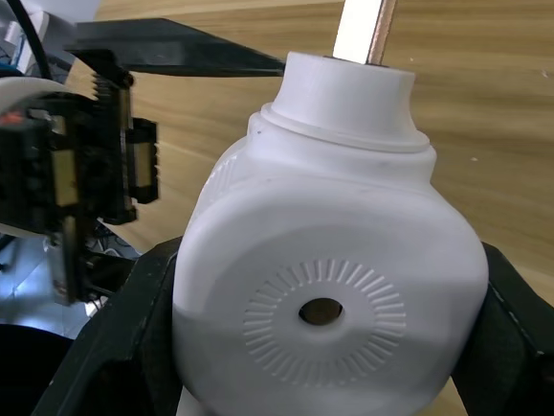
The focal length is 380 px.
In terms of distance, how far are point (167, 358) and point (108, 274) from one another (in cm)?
8.9

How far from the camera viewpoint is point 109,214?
0.148 m

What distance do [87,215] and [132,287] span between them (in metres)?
0.082

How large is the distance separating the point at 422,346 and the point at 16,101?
0.151 metres

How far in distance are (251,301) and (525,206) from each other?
163 millimetres

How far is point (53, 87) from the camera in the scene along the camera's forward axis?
0.148 meters

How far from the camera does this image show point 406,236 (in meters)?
0.062

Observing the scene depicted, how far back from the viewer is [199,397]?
7.2 cm

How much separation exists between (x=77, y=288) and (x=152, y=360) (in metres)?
0.093

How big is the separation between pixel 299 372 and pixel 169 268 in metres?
0.033

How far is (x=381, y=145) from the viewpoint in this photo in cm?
6.3

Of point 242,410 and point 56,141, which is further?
point 56,141

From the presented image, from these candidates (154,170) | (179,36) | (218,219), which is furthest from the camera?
(154,170)

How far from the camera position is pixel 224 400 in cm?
7.3

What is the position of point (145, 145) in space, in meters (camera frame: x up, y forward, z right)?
(0.026, 0.154, -0.054)

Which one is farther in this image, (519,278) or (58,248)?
(58,248)

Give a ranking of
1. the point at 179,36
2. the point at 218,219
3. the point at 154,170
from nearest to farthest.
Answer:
1. the point at 218,219
2. the point at 179,36
3. the point at 154,170

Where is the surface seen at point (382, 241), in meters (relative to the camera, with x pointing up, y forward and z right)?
(-0.006, 0.062, 0.018)

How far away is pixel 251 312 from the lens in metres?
0.067

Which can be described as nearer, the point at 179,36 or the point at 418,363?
the point at 418,363

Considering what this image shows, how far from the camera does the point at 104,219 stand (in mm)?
151

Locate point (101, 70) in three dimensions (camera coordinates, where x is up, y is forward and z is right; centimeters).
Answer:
(4.9, 13.2, -6.3)

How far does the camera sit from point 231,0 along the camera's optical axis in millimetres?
351
